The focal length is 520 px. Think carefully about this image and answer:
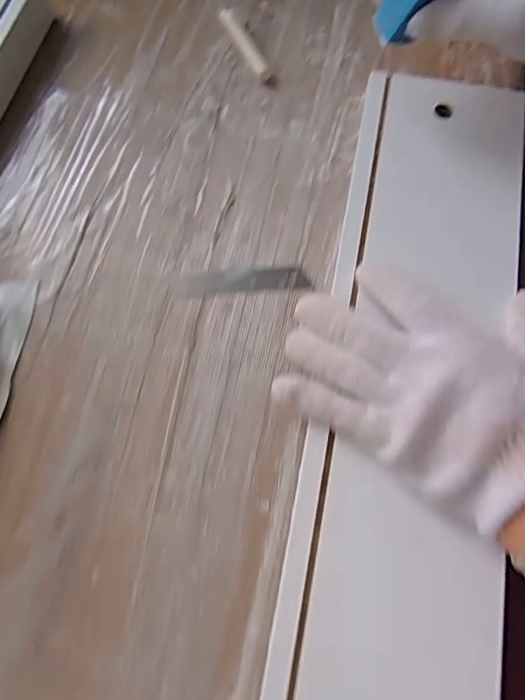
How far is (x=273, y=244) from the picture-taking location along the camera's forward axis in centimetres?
36.9

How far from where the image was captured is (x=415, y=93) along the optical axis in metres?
0.387

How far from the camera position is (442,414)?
283 mm

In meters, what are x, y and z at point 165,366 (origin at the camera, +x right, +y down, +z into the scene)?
(-0.066, 0.009, 0.347)

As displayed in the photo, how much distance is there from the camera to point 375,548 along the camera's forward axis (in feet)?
1.238

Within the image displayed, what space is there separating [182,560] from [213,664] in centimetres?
5.5

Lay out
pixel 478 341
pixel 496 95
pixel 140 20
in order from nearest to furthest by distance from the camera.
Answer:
pixel 478 341
pixel 496 95
pixel 140 20

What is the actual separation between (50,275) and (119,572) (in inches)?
7.95

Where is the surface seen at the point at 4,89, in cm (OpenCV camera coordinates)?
(-23.0, -23.3, 42.6)

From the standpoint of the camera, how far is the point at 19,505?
1.070 ft

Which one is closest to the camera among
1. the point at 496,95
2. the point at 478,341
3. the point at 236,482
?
the point at 478,341

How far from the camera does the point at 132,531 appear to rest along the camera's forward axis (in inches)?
12.70

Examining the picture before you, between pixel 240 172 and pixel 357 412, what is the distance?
0.202 meters

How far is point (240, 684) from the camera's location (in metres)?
0.310

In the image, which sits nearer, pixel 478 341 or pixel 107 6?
pixel 478 341

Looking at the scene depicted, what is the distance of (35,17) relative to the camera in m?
0.413

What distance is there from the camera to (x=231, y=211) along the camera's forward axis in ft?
1.241

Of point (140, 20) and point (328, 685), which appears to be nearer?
point (328, 685)

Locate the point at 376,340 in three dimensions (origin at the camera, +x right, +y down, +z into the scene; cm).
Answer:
(6.7, -0.8, 31.1)

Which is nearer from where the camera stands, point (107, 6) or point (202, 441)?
point (202, 441)

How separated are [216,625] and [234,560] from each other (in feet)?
0.115

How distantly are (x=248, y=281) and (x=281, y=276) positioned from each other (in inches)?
0.93

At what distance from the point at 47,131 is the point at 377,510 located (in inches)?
15.19
